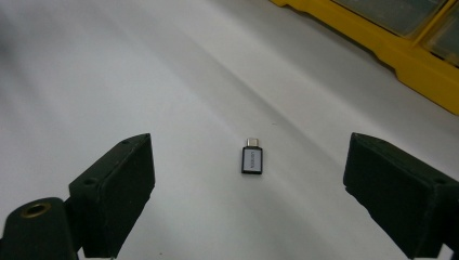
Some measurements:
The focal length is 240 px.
### What is the distance between the camera and the small grey USB adapter at pixel (252, 152)? Give it in centimeters. A rough figure will do. Reply in plain English.
Relative to the camera, the small grey USB adapter at pixel (252, 152) sits at a depth of 17 centimeters.

